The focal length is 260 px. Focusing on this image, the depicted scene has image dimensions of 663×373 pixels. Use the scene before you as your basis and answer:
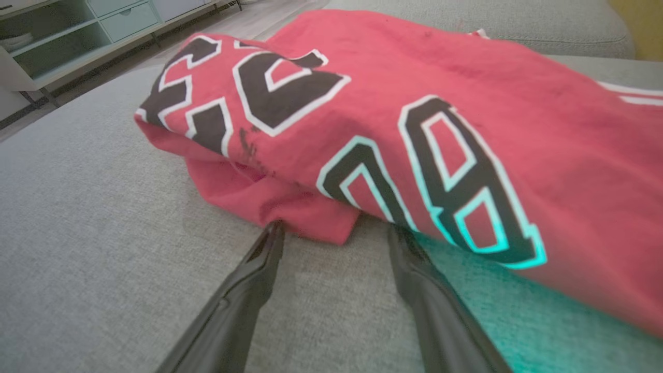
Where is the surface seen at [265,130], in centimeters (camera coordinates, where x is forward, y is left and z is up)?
(8.6, 2.2, 2.6)

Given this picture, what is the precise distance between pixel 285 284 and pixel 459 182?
0.223 ft

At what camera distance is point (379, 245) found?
97mm

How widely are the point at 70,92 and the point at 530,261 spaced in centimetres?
242.6

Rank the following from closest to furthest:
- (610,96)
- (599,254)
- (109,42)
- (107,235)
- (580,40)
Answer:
(599,254), (610,96), (107,235), (580,40), (109,42)

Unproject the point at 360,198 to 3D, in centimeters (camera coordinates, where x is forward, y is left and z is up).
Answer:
(8.5, -1.0, 0.3)

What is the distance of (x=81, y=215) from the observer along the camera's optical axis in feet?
0.477

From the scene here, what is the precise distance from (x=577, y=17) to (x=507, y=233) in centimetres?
47.6

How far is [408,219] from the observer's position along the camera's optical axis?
3.16 inches

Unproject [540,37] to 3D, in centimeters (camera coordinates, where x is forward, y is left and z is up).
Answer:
(33.0, -28.2, 23.0)

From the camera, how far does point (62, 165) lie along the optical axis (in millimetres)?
192

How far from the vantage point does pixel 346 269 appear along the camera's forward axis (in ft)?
0.309

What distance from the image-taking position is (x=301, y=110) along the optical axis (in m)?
0.083

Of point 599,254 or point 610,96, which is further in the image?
point 610,96

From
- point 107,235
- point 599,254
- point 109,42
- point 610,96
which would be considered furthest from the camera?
point 109,42

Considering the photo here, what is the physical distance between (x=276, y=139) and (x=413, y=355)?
0.260ft

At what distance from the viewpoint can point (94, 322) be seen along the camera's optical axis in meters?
0.100

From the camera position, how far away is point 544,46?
12.93 inches

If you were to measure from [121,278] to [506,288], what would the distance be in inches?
5.99

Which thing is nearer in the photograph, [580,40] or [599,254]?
[599,254]

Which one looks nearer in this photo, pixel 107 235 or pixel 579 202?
pixel 579 202

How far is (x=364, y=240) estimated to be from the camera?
0.100 metres

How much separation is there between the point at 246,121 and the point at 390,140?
5.0 cm
